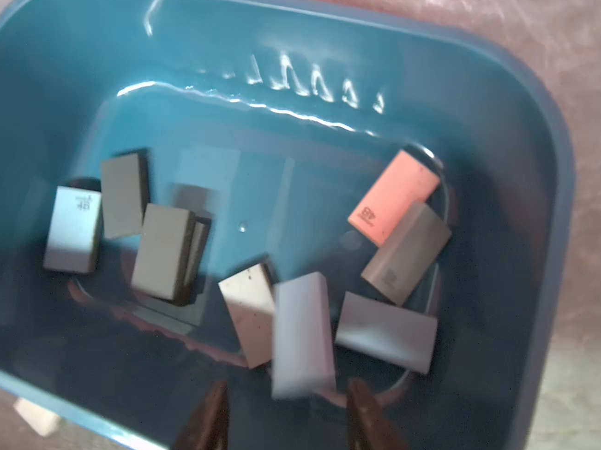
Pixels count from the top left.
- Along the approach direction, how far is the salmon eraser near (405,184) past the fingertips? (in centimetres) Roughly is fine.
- 9 cm
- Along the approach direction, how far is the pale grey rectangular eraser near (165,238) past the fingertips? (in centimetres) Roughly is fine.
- 8 cm
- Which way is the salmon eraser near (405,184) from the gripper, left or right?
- Right
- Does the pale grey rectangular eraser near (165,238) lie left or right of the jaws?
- Left
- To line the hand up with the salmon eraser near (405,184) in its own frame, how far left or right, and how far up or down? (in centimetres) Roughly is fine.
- 6 cm to the right, then 3 cm up
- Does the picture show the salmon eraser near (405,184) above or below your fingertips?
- Above
